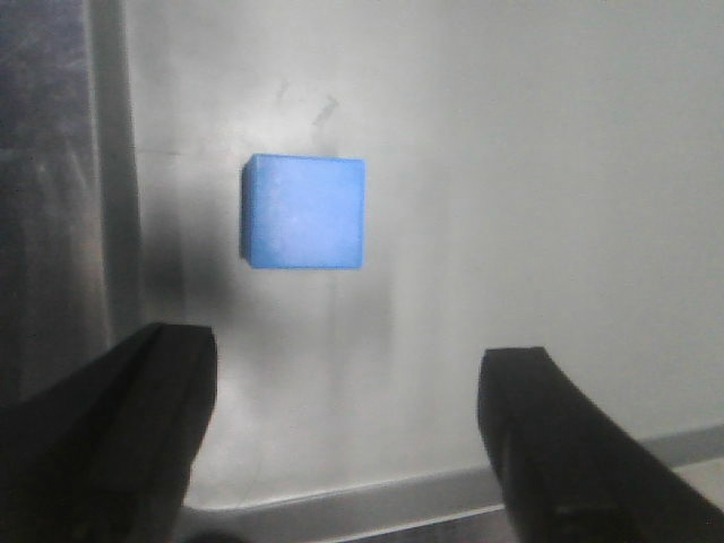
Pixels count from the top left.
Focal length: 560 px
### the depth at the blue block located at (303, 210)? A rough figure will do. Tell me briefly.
Roughly 16 centimeters from the viewpoint.

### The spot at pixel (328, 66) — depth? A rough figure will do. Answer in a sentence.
The depth is 21 centimeters.

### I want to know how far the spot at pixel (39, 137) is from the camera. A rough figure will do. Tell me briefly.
Roughly 18 centimeters from the viewpoint.

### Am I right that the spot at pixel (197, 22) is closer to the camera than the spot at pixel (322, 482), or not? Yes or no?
Yes

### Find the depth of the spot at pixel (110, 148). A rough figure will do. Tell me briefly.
Close to 19 centimeters.

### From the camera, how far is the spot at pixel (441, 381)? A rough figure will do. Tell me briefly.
23 centimeters.

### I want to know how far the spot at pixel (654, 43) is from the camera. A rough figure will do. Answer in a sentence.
It's 25 centimeters away.

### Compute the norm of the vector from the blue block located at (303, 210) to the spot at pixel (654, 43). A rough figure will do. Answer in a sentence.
My estimate is 19 centimeters.

